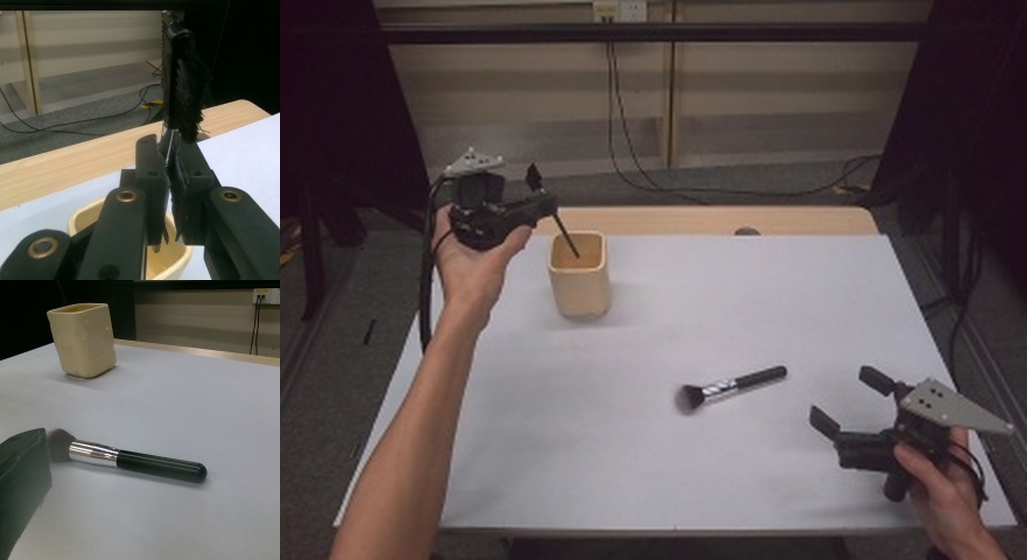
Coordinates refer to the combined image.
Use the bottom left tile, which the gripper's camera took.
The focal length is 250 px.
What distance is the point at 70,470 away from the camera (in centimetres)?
24.8

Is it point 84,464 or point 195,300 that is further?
point 195,300

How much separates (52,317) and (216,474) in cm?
34.7

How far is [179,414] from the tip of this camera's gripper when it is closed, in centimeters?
20.3

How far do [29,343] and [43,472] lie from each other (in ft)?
3.232

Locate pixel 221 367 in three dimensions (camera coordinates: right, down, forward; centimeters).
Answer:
(13.6, -8.7, 41.8)

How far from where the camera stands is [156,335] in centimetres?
173.6

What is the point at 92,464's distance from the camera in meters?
0.250

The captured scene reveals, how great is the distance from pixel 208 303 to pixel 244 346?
12.82 inches

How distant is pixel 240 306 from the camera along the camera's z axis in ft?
4.420

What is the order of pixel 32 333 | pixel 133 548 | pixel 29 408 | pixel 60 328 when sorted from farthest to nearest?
pixel 32 333
pixel 60 328
pixel 29 408
pixel 133 548

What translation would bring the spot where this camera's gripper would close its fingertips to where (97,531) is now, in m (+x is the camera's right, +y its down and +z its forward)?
(-0.044, 0.076, 0.076)

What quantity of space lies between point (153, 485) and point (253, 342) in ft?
4.661

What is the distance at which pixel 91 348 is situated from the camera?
0.413 metres

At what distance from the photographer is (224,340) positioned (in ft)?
4.880

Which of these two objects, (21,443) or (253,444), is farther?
(253,444)

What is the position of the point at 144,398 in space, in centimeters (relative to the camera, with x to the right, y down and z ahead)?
(0.6, -3.0, 35.7)

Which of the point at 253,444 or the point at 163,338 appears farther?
the point at 163,338

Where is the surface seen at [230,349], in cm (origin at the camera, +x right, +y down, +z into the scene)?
(54.1, -42.2, 149.0)

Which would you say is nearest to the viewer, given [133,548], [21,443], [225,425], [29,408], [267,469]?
[21,443]

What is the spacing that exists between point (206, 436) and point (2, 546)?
0.229m

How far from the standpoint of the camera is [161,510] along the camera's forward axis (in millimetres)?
196

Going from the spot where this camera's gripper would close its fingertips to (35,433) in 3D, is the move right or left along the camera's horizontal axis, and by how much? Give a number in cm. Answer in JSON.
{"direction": "left", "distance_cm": 4.7}

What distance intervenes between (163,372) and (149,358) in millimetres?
81

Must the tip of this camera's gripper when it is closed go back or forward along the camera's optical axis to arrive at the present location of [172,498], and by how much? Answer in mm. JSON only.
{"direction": "forward", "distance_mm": 93}

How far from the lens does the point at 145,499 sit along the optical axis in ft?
0.680

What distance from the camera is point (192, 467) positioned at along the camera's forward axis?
21.2 cm
